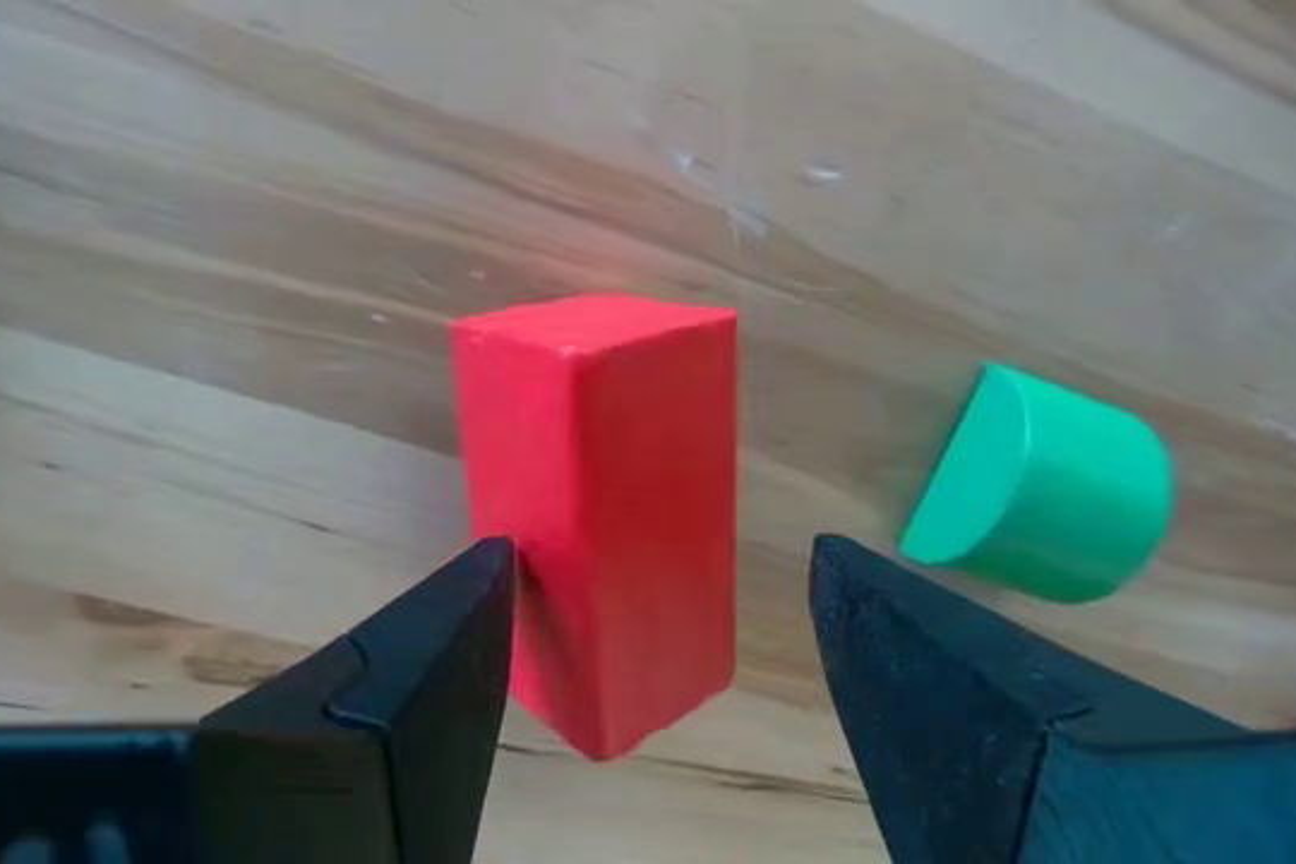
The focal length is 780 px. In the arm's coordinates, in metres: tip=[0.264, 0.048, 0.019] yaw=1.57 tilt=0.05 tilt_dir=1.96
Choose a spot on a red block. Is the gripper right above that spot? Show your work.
Red block: pixel (608, 541)
Spot straight below the gripper: (675, 564)
Error right in the picture ~ -0.009 m
Error up in the picture ~ 0.006 m
Picture right, in the arm's axes = (cos(yaw), sin(yaw)) = (cos(1.57), sin(1.57)) = (0.001, 1.000)
Picture up, in the arm's axes = (-sin(yaw), cos(yaw)) = (-1.000, 0.001)
Move = error right * picture right + error up * picture up = -0.009 * (0.001, 1.000) + 0.006 * (-1.000, 0.001) = (-0.006, -0.009) m
Target = tip + move = (0.264, 0.048) + (-0.006, -0.009) = (0.258, 0.039) m
Length of the move = sqrt((-0.006)**2 + (-0.009)**2) = 0.011 m
Lined up (within 0.02 m)? 0.011 < 0.02, so yes
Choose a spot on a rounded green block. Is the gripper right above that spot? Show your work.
Rounded green block: pixel (1045, 488)
Spot straight below the gripper: (675, 564)
Error right in the picture ~ 0.064 m
Error up in the picture ~ 0.003 m
Picture right, in the arm's axes = (cos(yaw), sin(yaw)) = (cos(1.57), sin(1.57)) = (0.001, 1.000)
Picture up, in the arm's axes = (-sin(yaw), cos(yaw)) = (-1.000, 0.001)
Move = error right * picture right + error up * picture up = 0.064 * (0.001, 1.000) + 0.003 * (-1.000, 0.001) = (-0.003, 0.064) m
Target = tip + move = (0.264, 0.048) + (-0.003, 0.064) = (0.261, 0.112) m
Length of the move = sqrt((-0.003)**2 + 0.064**2) = 0.064 m
Lined up (within 0.02 m)? 0.064 >= 0.02, so no
